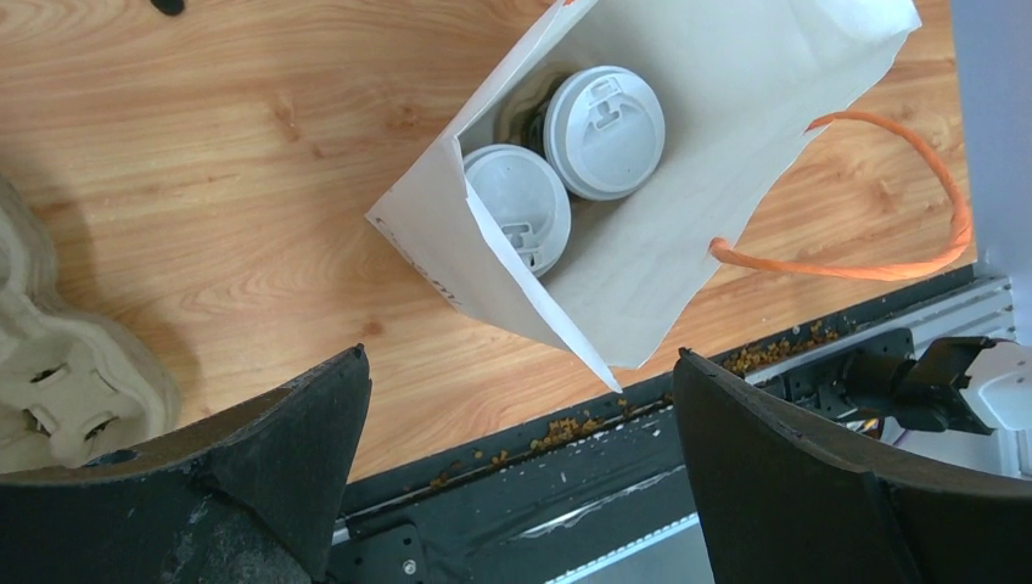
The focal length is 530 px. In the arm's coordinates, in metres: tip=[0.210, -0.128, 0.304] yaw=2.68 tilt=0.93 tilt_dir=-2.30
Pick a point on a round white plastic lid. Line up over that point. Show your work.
Round white plastic lid: pixel (604, 121)
Spot straight below the gripper: (399, 316)
Gap right in the image ≈ 0.120 m
Gap up in the image ≈ 0.137 m
Image right, in the arm's axes = (cos(yaw), sin(yaw)) = (cos(2.68), sin(2.68)) = (-0.895, 0.445)
Image up, in the arm's axes = (-sin(yaw), cos(yaw)) = (-0.445, -0.895)
Move = gap right * image right + gap up * image up = 0.120 * (-0.895, 0.445) + 0.137 * (-0.445, -0.895) = (-0.168, -0.069) m
New position = tip + move = (0.210, -0.128) + (-0.168, -0.069) = (0.042, -0.197) m
Length of the move = sqrt((-0.168)^2 + (-0.069)^2) = 0.182 m
Lined up already (within 0.02 m)? 0.182 >= 0.02, so no
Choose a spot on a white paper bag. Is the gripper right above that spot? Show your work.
White paper bag: pixel (750, 66)
Spot straight below the gripper: (399, 316)
Gap right in the image ≈ 0.179 m
Gap up in the image ≈ 0.155 m
Image right, in the arm's axes = (cos(yaw), sin(yaw)) = (cos(2.68), sin(2.68)) = (-0.895, 0.445)
Image up, in the arm's axes = (-sin(yaw), cos(yaw)) = (-0.445, -0.895)
Move = gap right * image right + gap up * image up = 0.179 * (-0.895, 0.445) + 0.155 * (-0.445, -0.895) = (-0.229, -0.059) m
New position = tip + move = (0.210, -0.128) + (-0.229, -0.059) = (-0.019, -0.187) m
Length of the move = sqrt((-0.229)^2 + (-0.059)^2) = 0.236 m
Lined up (within 0.02 m)? 0.236 >= 0.02, so no
